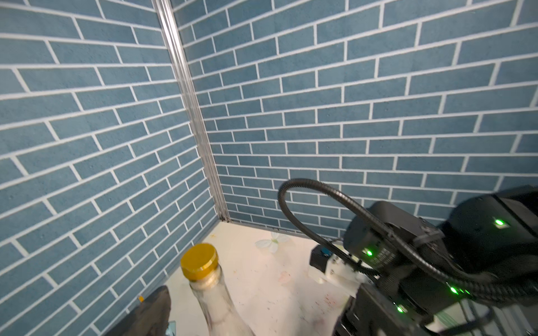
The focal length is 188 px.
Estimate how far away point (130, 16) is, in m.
0.466
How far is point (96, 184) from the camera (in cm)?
43.1
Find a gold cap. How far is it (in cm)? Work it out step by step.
Position in the image: (199, 260)
Endpoints: (189, 248), (208, 274)
Span in the image = sqrt((208 - 189)^2 + (274 - 248)^2) = 32 px
Real span ≈ 2.7 cm
Distance from the camera = focal length * real span / span in the image = 188 * 2.7 / 32 = 15.9 cm
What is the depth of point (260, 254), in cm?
60.3
